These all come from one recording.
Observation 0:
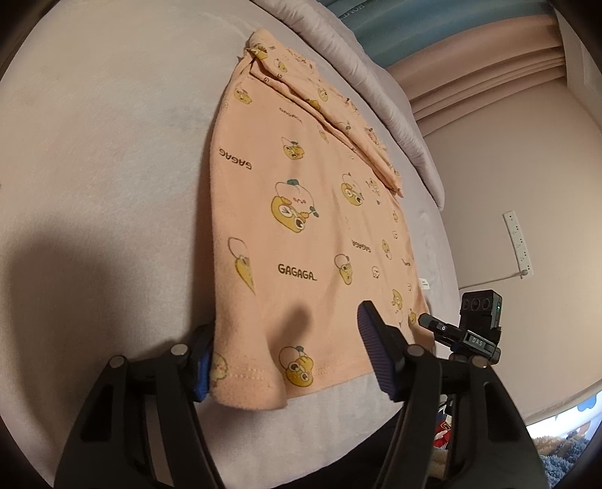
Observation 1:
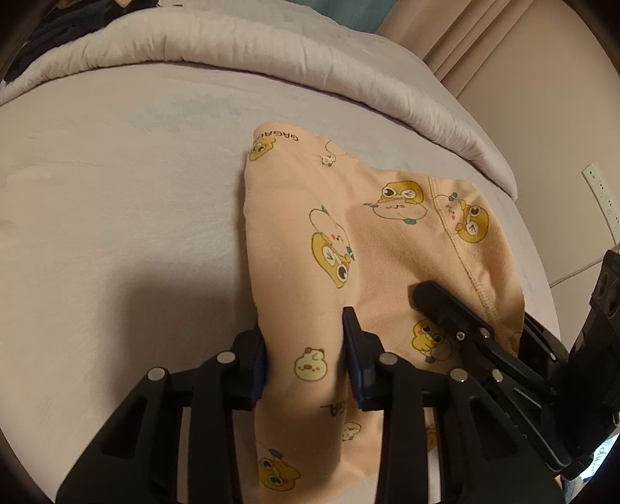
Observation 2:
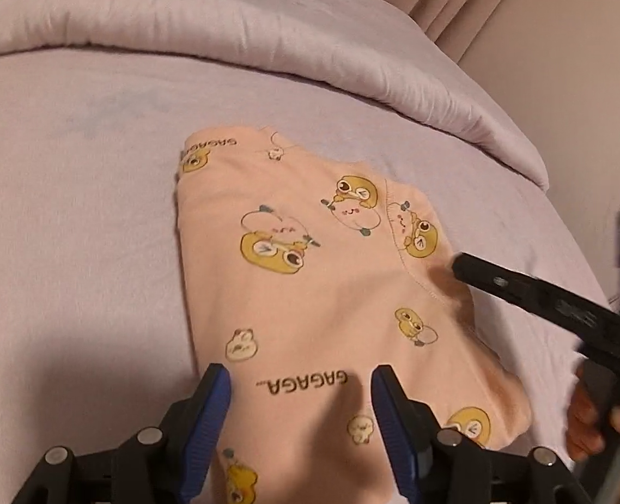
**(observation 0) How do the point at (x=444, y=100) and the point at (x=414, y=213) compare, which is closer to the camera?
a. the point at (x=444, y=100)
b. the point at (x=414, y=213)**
b. the point at (x=414, y=213)

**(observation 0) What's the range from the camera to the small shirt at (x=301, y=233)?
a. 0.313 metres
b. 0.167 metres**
b. 0.167 metres

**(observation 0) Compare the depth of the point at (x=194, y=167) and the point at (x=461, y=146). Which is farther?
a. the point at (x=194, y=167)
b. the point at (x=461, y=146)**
b. the point at (x=461, y=146)

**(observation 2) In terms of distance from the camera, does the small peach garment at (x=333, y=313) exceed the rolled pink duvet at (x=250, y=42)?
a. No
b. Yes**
a. No

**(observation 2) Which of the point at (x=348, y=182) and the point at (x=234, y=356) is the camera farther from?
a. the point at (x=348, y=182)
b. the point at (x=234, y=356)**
a. the point at (x=348, y=182)

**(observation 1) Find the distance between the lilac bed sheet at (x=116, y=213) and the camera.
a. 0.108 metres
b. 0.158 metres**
a. 0.108 metres

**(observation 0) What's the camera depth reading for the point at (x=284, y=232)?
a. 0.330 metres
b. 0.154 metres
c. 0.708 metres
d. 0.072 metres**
b. 0.154 metres

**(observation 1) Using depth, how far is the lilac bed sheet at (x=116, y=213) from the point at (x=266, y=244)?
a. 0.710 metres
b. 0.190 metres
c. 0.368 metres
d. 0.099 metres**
d. 0.099 metres

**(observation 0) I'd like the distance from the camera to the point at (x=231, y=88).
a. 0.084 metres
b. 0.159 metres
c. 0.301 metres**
b. 0.159 metres

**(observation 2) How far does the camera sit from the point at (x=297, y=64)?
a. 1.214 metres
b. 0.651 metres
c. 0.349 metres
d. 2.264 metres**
c. 0.349 metres

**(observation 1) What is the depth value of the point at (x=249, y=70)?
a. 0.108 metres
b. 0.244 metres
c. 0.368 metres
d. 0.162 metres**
b. 0.244 metres

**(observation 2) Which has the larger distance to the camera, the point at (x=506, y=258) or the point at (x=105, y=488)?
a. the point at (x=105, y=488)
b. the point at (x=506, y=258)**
b. the point at (x=506, y=258)

